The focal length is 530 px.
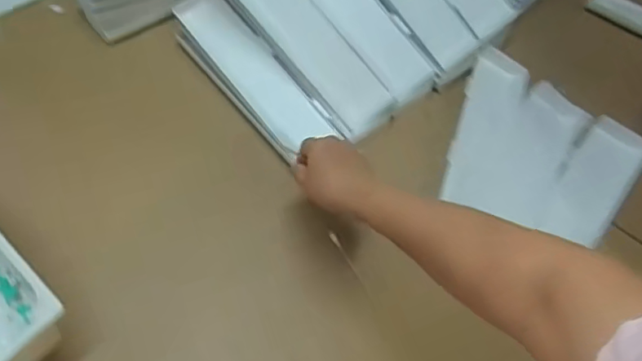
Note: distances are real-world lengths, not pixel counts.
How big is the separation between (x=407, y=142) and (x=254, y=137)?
223 mm

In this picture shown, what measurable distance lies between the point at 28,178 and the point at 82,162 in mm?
56

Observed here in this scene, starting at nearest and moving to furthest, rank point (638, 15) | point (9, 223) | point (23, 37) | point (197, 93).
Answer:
point (9, 223)
point (197, 93)
point (23, 37)
point (638, 15)

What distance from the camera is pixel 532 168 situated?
2.417ft

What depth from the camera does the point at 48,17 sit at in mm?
796

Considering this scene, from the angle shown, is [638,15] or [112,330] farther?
[638,15]

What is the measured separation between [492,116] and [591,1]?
1.115 ft

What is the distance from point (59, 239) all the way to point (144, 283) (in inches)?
4.08

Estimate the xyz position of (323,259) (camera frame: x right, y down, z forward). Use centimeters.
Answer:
(0.2, 8.9, 61.6)

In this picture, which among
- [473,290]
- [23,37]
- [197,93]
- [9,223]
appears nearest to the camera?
[473,290]

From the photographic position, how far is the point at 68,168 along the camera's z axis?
56.9 cm

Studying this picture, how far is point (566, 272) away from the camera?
358 mm

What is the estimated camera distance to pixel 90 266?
22.73 inches

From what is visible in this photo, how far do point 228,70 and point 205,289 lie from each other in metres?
0.297

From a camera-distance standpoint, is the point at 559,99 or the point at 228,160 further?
the point at 559,99

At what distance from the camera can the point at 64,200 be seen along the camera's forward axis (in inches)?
22.37

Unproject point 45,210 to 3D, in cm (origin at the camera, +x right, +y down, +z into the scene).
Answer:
(-29.8, 3.3, 56.0)

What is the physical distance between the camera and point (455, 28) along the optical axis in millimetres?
797

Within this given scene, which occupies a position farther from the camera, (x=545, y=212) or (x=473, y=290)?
(x=545, y=212)

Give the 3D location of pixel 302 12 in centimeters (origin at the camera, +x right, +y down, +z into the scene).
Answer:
(-2.6, -23.1, 71.8)

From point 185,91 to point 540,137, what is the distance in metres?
0.492

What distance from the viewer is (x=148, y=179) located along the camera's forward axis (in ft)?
1.974

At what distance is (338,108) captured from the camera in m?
0.724
